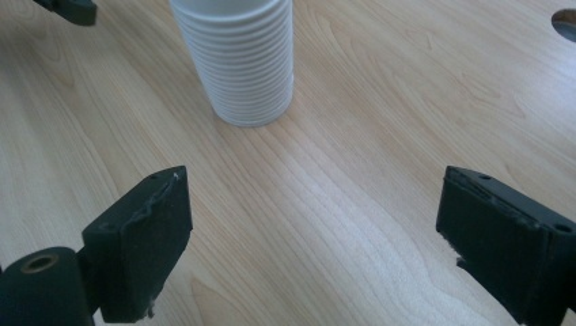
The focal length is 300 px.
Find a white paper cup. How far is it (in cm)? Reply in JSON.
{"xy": [237, 30], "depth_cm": 15.7}
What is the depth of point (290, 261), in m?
0.20
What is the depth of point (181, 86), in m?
0.27
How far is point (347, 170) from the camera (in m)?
0.23
